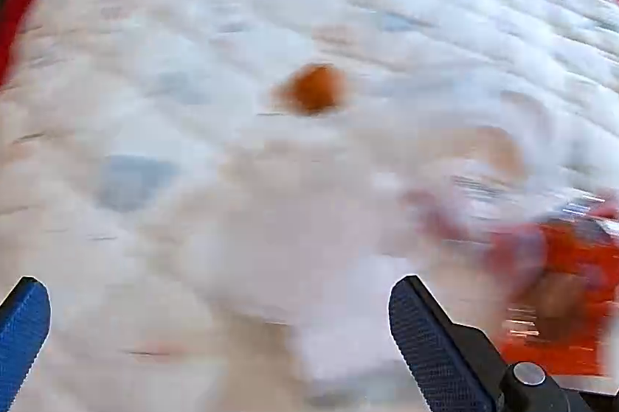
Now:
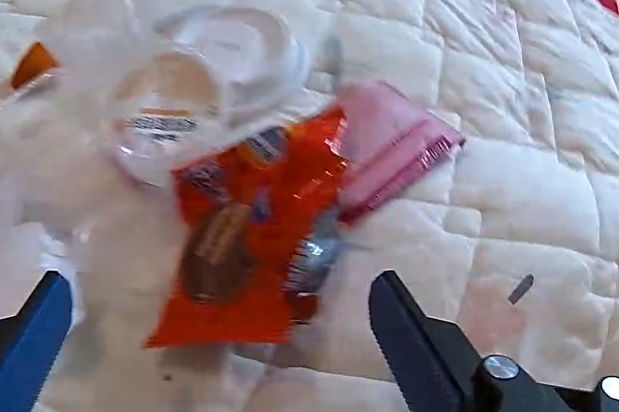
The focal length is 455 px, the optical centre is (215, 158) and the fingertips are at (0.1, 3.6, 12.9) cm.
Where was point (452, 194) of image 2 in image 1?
out of view
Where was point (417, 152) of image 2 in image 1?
out of view
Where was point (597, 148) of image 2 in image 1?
out of view
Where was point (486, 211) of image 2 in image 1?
out of view
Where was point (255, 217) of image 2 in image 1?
[587, 286]
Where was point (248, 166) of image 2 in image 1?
[570, 244]
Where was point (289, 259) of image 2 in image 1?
[598, 321]
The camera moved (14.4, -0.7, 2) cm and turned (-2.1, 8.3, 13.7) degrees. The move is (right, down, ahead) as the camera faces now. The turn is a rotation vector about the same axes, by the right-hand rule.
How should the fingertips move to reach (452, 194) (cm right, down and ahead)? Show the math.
Match in image 1: out of view, so can't triangulate
Depth ~ 18.3 cm
Right of the camera ~ 10.6 cm
Down from the camera ~ 1.6 cm
From the fingertips = (right, down, depth) - fingertips = (10.6, 1.6, 18.3) - (0.1, 3.6, 12.9) = (10.5, -2.0, 5.4) cm
Is that point where the fingertips would close? no
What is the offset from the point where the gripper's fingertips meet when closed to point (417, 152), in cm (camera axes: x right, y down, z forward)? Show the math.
Match in image 1: out of view, so can't triangulate
Depth ~ 19.1 cm
Right of the camera ~ 9.1 cm
Down from the camera ~ -0.3 cm
From the fingertips = (right, down, depth) - fingertips = (9.1, -0.3, 19.1) - (0.1, 3.6, 12.9) = (9.0, -3.9, 6.2) cm
Is that point where the fingertips would close? no
